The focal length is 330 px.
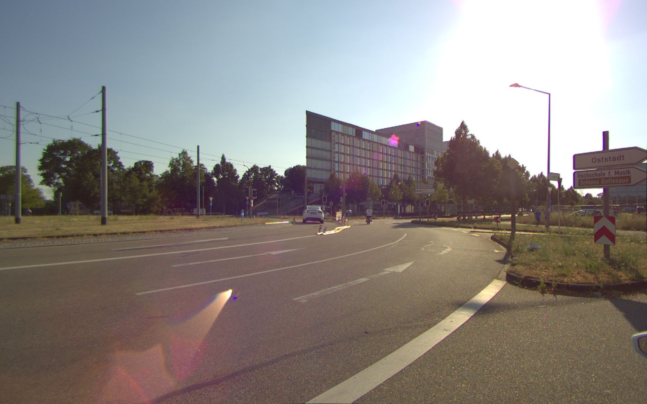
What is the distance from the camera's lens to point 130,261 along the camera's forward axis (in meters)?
8.16

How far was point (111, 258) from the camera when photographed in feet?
28.2

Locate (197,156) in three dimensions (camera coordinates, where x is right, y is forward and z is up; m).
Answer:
(-15.80, 40.85, 5.75)

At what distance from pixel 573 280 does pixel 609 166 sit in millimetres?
4847

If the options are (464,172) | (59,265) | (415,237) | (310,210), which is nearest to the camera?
(59,265)

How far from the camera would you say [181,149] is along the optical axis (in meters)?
69.1

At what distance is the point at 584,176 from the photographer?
9.48 m

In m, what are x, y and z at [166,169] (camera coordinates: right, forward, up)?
(-32.26, 67.04, 6.74)

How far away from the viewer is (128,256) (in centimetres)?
892

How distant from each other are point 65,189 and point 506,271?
9026 cm

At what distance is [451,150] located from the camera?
51.5 metres

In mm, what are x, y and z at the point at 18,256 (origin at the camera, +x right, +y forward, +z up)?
(-8336, 9000, -1353)

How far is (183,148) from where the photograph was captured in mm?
69134

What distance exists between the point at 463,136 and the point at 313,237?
44.9 metres

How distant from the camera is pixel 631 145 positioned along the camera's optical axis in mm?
8594

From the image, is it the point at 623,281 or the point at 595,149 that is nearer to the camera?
the point at 623,281

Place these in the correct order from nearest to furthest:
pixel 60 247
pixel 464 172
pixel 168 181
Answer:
pixel 60 247
pixel 464 172
pixel 168 181

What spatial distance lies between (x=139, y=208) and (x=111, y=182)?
8342 mm

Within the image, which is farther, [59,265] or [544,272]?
[59,265]

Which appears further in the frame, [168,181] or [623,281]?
[168,181]

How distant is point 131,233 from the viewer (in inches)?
565

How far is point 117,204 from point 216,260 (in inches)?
3356

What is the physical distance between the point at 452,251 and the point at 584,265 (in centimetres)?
397
